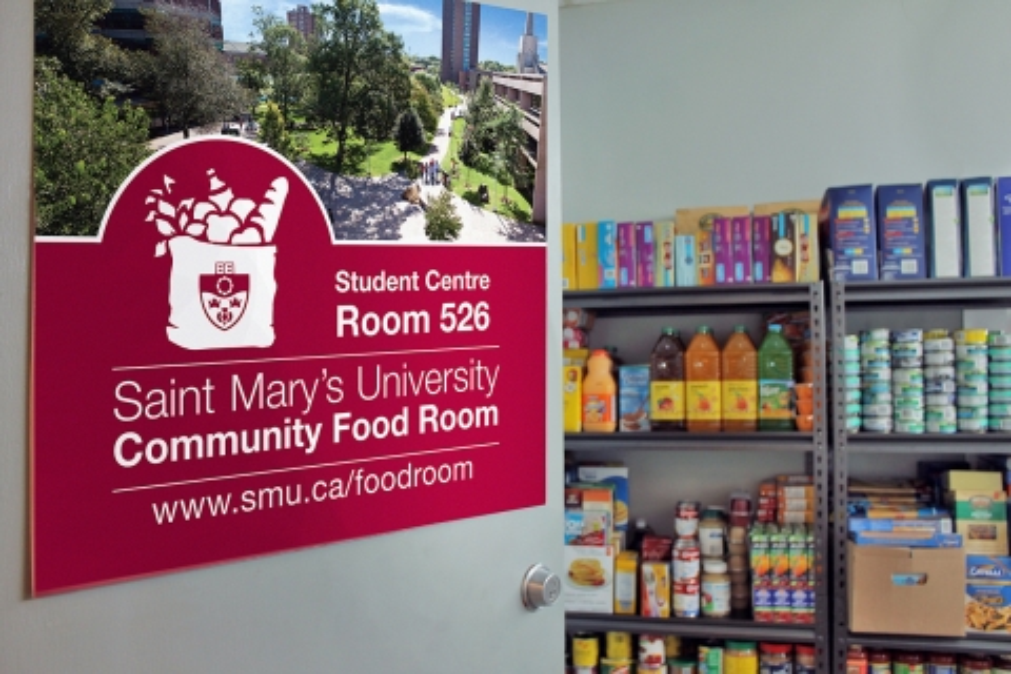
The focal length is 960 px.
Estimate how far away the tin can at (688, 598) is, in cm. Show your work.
Edges: (686, 580), (686, 618)
True span ~ 13.1 cm
Apparent span = 618 - 580 = 38 px
Depth = focal length * true span / apparent span = 960 * 13.1 / 38 = 330.9 cm
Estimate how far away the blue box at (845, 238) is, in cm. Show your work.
Edges: (846, 185), (851, 280)
True span ~ 32.2 cm
Apparent span = sqrt((851 - 846)**2 + (280 - 185)**2) = 95 px
Depth = focal length * true span / apparent span = 960 * 32.2 / 95 = 325.4 cm
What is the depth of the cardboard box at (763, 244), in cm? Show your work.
Edges: (762, 215), (762, 282)
True span ~ 23.6 cm
Apparent span = 282 - 215 = 67 px
Depth = focal length * true span / apparent span = 960 * 23.6 / 67 = 338.1 cm
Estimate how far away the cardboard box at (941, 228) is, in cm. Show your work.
Edges: (941, 179), (945, 277)
True span ~ 32.6 cm
Apparent span = sqrt((945 - 941)**2 + (277 - 179)**2) = 98 px
Depth = focal length * true span / apparent span = 960 * 32.6 / 98 = 319.3 cm
